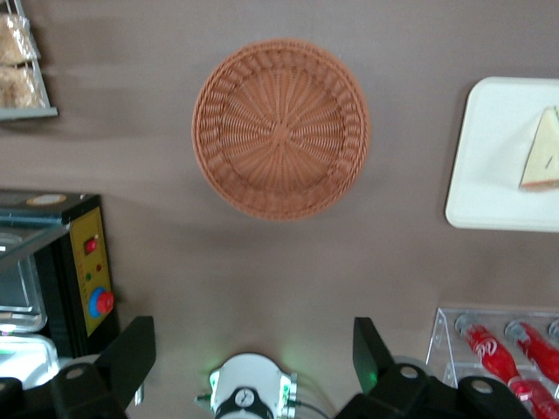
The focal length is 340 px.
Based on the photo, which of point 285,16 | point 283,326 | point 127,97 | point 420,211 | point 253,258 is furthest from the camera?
point 283,326

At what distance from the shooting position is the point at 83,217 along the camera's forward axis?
606 mm

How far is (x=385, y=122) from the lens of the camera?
0.597 meters

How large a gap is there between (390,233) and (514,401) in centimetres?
59.3

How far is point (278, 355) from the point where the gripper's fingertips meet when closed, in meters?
0.665

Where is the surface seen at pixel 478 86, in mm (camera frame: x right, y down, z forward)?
(332, -215, 569)

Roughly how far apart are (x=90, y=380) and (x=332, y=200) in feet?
1.679

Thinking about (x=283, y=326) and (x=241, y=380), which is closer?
(x=241, y=380)

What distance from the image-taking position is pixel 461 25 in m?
0.544

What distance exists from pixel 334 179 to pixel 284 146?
0.353ft

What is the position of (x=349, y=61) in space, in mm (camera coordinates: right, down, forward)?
(114, -256, 567)

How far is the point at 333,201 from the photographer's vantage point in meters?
0.586

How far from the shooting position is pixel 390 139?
60.5 cm

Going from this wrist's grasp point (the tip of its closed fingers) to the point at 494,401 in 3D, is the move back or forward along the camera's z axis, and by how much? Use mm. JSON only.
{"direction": "back", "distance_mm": 74}

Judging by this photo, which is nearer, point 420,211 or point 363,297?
point 420,211

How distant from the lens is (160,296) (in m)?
0.732

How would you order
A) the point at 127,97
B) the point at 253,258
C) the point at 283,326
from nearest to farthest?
the point at 127,97 < the point at 253,258 < the point at 283,326

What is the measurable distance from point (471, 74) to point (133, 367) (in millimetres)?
648

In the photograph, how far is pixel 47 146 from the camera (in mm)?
636

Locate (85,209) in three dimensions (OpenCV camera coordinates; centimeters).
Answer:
(-35.8, -0.8, 61.4)

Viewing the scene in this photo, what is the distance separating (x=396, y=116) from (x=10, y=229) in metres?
0.657

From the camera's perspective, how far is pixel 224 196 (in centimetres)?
59.3

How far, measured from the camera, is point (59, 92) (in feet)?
1.981

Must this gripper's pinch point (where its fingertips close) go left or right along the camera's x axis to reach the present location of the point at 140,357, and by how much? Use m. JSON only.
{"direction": "left", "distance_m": 0.044}

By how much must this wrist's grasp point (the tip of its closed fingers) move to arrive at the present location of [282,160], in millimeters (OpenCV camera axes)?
(13, -150, 450)

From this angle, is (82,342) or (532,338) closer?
(82,342)

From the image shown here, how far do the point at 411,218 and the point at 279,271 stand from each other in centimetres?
28.1
